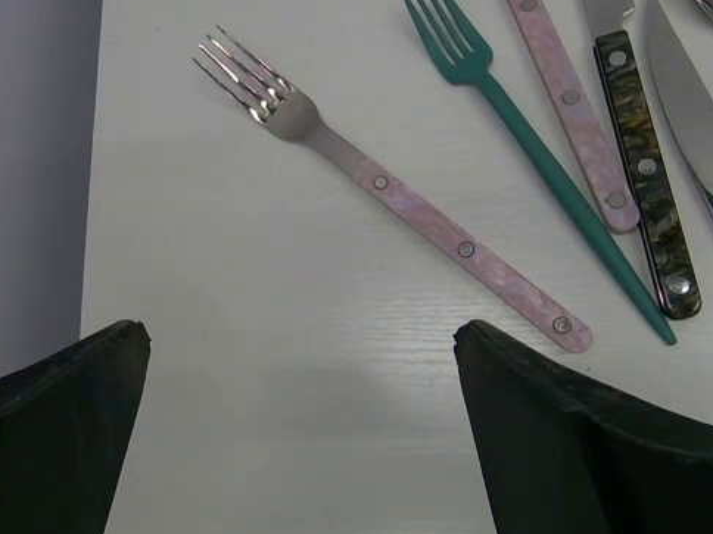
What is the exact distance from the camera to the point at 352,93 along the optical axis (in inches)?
10.50

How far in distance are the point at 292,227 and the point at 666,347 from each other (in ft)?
0.515

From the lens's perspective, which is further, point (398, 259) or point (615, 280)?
point (398, 259)

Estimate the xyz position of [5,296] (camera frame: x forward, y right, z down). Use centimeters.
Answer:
(27.8, -17.7, 1.5)

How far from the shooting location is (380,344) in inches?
9.56

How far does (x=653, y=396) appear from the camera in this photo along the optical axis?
0.213 metres

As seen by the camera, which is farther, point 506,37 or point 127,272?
point 127,272

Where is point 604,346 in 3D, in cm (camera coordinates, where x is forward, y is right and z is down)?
(22.0, 9.2, 3.0)

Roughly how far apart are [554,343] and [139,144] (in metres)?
0.222

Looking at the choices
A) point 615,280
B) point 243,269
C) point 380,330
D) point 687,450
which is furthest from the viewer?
point 243,269

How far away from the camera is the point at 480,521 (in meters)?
0.221

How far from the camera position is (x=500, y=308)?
0.763ft

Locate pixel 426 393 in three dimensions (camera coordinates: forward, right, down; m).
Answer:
(0.234, 0.028, 0.051)

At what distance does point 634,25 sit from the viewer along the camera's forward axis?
0.238 m

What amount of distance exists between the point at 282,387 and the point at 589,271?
0.135m

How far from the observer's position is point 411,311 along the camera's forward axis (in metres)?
0.242

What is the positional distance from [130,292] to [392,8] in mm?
186

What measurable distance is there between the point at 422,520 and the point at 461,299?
8.8 cm

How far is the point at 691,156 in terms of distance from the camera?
22.2 centimetres

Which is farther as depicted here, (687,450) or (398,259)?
(398,259)

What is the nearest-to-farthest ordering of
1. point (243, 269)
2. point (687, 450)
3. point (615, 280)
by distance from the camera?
point (687, 450) → point (615, 280) → point (243, 269)

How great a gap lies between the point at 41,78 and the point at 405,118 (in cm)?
20.5

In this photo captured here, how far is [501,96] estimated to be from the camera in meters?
0.243
